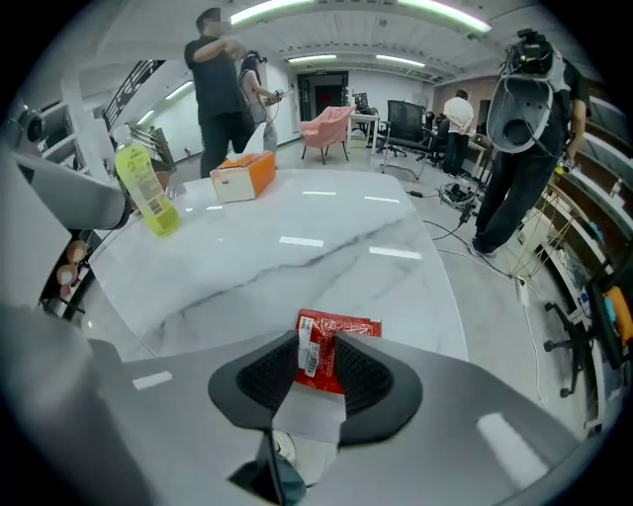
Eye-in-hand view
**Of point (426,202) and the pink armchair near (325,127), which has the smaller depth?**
point (426,202)

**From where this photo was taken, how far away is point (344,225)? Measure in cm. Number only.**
20.2

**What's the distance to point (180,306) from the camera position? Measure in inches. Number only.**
4.9

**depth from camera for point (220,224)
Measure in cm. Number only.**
22.3

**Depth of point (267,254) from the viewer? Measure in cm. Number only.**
17.2

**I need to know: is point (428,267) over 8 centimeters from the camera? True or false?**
true

